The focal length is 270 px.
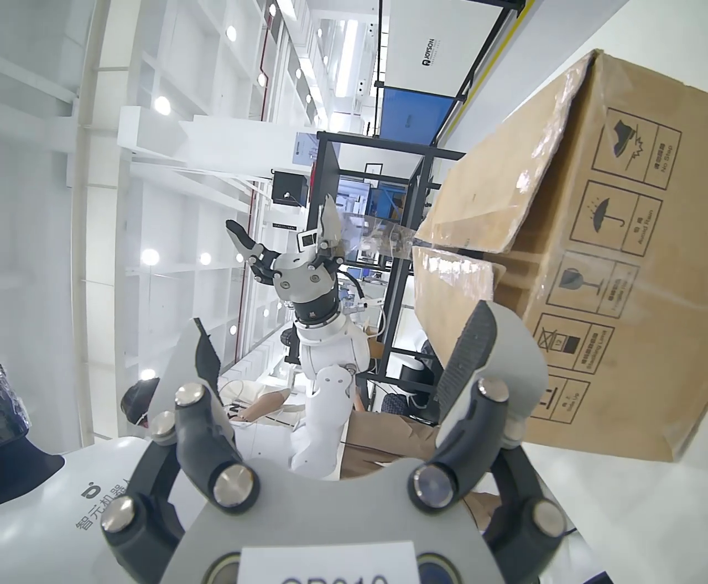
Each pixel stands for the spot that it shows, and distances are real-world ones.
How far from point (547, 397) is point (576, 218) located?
0.385ft

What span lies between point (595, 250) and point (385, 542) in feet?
0.607

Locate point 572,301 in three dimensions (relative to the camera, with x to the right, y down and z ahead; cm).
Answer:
(13.6, 0.5, 15.9)

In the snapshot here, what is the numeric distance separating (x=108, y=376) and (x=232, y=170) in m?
3.142

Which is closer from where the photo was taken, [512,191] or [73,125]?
[512,191]

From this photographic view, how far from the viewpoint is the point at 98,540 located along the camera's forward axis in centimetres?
26.3

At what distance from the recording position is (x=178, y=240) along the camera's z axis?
4313 mm

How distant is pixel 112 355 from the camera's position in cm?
330.5

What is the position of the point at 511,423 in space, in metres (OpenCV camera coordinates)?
(0.046, 0.038, 0.076)

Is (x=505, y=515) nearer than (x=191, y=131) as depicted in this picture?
Yes

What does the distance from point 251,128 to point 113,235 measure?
216.5 centimetres

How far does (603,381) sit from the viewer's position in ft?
0.554

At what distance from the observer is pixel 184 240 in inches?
173.61

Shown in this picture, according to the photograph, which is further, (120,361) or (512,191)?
(120,361)

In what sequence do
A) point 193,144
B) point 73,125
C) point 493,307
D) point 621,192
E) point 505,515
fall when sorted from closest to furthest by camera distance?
point 505,515, point 493,307, point 621,192, point 73,125, point 193,144

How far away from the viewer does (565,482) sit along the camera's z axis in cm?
28.2

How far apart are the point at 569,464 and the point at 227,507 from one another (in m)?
0.381

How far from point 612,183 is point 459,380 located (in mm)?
155

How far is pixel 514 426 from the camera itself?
2.97 inches

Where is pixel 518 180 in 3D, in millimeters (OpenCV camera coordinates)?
(112, -75, 174)

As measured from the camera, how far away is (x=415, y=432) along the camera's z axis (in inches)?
35.15

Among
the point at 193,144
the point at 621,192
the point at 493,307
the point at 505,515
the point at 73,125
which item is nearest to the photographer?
the point at 505,515

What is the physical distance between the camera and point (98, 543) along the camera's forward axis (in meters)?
0.261
